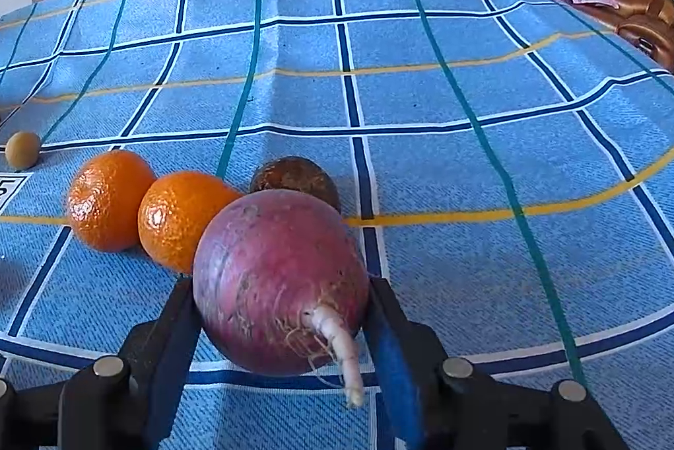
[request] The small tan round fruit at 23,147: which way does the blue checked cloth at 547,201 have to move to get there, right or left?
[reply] left
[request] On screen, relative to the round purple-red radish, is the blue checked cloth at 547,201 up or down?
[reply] up
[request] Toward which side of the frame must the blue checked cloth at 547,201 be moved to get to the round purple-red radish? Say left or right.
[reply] left
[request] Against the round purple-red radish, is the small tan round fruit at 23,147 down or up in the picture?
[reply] up
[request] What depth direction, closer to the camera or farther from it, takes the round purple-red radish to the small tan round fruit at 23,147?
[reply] farther
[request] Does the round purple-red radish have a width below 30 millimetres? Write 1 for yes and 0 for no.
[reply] 0
